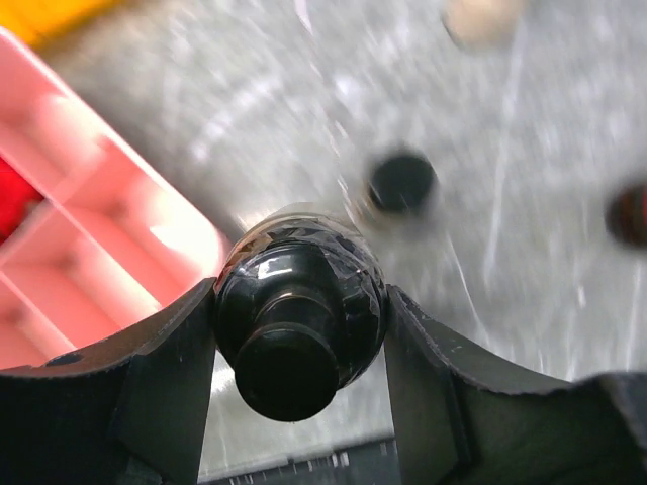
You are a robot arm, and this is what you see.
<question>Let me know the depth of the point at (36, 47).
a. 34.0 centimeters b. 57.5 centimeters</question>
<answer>a. 34.0 centimeters</answer>
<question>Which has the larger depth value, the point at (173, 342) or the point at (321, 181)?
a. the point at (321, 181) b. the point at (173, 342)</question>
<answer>a. the point at (321, 181)</answer>
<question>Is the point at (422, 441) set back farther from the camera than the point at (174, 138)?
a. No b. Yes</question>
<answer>a. No</answer>
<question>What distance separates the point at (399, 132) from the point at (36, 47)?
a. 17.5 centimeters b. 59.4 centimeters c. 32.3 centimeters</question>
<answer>c. 32.3 centimeters</answer>
